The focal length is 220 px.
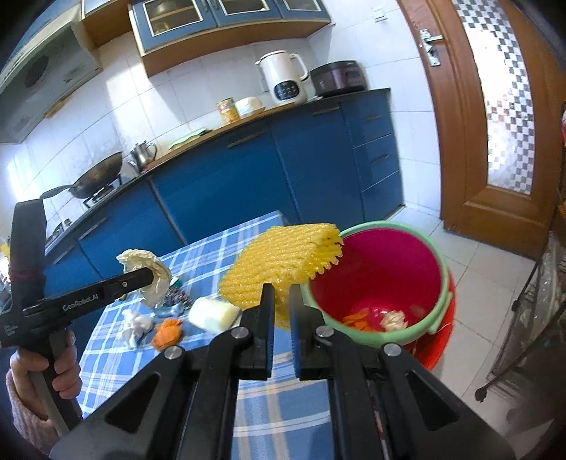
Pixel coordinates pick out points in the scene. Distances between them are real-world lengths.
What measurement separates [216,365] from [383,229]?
0.404 metres

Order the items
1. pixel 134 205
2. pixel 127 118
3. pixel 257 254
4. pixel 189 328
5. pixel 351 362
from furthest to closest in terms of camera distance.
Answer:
pixel 127 118 > pixel 134 205 > pixel 189 328 > pixel 257 254 > pixel 351 362

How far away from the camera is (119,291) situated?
144 millimetres

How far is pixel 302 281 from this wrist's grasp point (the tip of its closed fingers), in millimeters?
14

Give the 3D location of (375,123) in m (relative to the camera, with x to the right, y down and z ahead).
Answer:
(0.504, -0.590, 0.975)

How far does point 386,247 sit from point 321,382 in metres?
0.307

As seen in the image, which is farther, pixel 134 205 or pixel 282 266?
pixel 134 205

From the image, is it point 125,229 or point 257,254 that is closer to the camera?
point 257,254

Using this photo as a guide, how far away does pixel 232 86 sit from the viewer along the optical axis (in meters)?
1.052

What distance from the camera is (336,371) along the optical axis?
0.058m

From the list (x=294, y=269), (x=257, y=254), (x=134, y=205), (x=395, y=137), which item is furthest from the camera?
(x=395, y=137)

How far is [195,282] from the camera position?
41.8 centimetres

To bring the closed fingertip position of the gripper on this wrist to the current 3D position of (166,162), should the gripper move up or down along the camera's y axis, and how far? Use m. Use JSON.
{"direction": "up", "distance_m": 0.273}

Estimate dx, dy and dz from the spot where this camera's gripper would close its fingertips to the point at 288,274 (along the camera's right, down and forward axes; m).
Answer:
(0.003, -0.011, 0.004)

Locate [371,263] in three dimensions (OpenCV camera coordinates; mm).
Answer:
(195, 63, 438)

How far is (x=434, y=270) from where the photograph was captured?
30.4 cm

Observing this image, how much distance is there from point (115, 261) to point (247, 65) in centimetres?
127.6

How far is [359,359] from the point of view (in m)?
0.062

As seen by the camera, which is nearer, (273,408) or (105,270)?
(273,408)

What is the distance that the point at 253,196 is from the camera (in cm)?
81.6

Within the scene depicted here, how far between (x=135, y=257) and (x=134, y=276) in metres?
0.026

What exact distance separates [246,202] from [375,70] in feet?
3.480

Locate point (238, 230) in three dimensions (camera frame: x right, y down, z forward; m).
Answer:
(-0.112, -0.009, 0.553)

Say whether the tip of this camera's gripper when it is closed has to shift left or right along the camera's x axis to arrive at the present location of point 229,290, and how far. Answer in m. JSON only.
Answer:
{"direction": "left", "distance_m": 0.040}

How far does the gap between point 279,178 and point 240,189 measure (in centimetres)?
16.5

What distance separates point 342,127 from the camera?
0.893 meters

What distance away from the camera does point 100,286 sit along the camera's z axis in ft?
0.379
